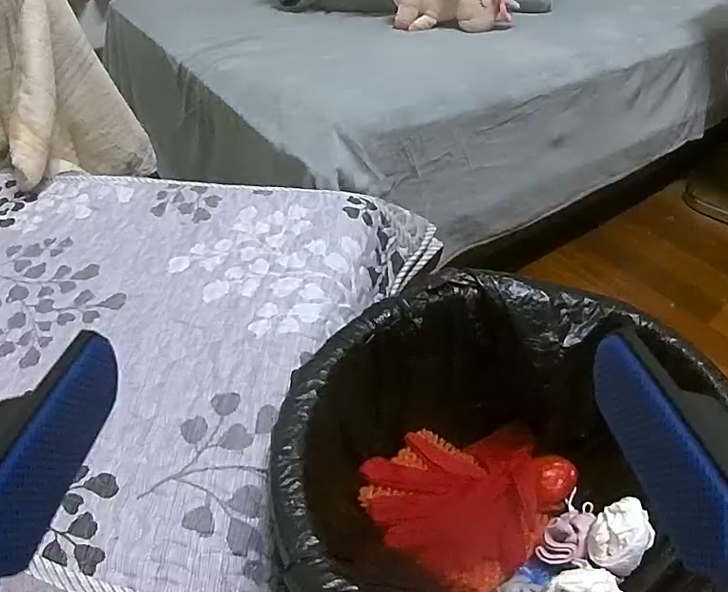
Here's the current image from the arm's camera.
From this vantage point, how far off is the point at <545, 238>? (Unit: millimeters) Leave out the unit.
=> 1339
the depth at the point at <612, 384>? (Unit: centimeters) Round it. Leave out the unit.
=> 11
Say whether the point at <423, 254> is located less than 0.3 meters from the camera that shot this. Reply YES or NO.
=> NO
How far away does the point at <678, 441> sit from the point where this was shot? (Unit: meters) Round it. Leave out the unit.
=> 0.09
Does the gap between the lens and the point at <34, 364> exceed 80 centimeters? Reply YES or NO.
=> NO
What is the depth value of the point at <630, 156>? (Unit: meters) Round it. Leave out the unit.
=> 1.30
